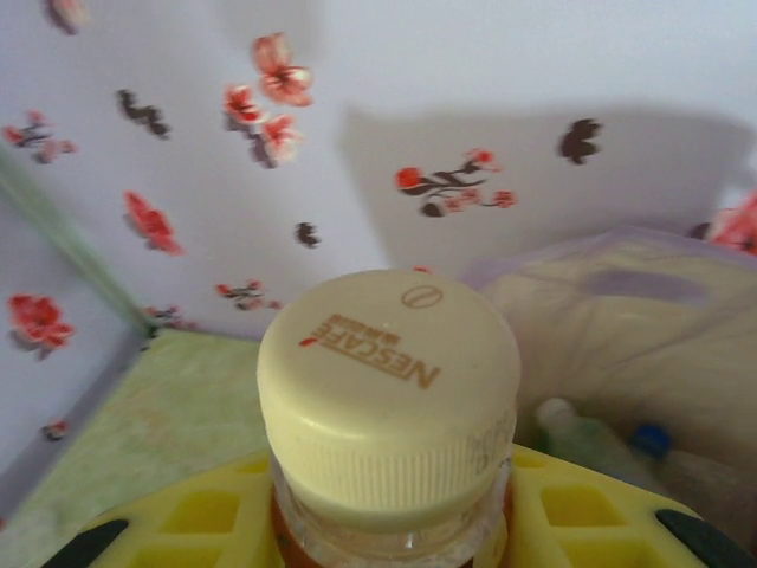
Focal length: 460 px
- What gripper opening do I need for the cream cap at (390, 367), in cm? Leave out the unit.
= 3.2
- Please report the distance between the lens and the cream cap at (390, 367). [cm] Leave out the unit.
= 5.9
